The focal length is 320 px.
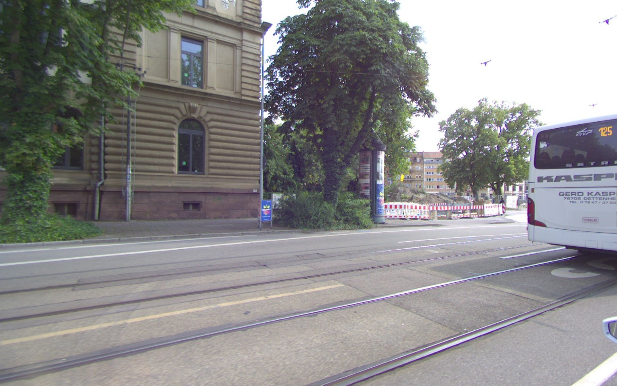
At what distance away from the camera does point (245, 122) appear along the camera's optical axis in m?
19.5

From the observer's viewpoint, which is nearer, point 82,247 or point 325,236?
point 82,247

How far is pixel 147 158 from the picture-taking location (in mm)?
16642

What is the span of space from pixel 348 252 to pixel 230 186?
39.8 ft

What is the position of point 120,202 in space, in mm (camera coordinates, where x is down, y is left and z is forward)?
(367, 9557, 15886)

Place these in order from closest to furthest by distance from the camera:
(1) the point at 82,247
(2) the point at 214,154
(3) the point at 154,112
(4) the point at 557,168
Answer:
(4) the point at 557,168
(1) the point at 82,247
(3) the point at 154,112
(2) the point at 214,154

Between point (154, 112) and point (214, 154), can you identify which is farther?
point (214, 154)

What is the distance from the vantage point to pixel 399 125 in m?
16.9

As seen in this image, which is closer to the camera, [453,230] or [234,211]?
[453,230]

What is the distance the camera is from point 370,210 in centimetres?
1785

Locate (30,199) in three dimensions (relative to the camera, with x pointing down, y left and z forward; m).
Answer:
(0.13, 8.81, 9.94)

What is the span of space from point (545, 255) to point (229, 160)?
1574 centimetres

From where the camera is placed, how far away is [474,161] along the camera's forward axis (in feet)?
217

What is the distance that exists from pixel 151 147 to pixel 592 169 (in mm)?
17644

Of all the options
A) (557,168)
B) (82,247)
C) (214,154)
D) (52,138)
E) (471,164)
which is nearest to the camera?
(557,168)

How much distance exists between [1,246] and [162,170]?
875cm

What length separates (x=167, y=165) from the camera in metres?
17.1

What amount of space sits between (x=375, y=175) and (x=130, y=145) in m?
13.0

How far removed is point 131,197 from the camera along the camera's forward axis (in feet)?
52.6

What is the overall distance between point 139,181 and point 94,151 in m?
2.42

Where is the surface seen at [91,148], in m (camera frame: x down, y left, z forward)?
(-2.21, 10.75, 15.48)

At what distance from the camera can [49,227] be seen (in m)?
9.91

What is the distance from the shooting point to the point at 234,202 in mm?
18932
